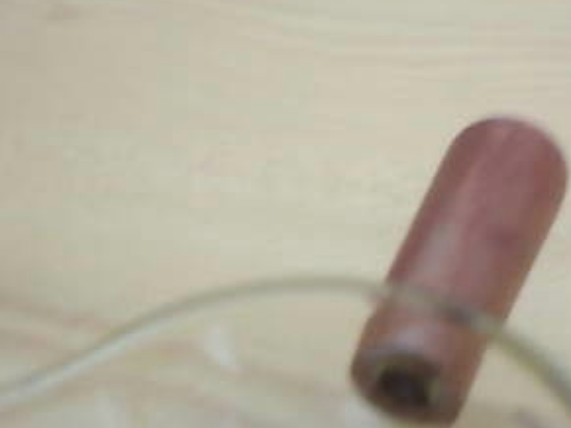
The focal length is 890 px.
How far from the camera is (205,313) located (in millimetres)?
171

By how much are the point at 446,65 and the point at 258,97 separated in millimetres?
49

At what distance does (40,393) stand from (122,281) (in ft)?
0.094

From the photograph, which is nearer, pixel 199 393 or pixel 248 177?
pixel 199 393

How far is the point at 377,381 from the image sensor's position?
103mm

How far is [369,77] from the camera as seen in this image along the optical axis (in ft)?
0.757

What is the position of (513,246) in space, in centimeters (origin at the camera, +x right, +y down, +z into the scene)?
(2.9, 0.4, 11.4)

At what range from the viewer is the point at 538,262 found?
0.171 meters

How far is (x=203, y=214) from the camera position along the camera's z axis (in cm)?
19.3

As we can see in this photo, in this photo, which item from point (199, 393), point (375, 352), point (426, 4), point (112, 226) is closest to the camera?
point (375, 352)

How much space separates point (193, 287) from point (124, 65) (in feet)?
0.303

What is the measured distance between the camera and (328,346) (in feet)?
0.531

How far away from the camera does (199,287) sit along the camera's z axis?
17.6cm

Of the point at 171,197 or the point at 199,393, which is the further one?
the point at 171,197

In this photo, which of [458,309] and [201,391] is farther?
[201,391]

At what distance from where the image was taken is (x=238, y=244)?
0.606ft

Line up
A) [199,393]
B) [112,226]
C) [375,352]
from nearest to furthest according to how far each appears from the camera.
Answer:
[375,352] < [199,393] < [112,226]

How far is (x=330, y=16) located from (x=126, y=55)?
0.058m

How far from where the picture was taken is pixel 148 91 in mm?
235

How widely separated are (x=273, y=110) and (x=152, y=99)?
3.2 cm

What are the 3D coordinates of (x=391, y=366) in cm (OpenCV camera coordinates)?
(1.2, 1.7, 10.1)

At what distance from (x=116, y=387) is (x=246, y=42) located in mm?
121

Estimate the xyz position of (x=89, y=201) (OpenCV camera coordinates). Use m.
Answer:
(-0.043, -0.003, 0.201)
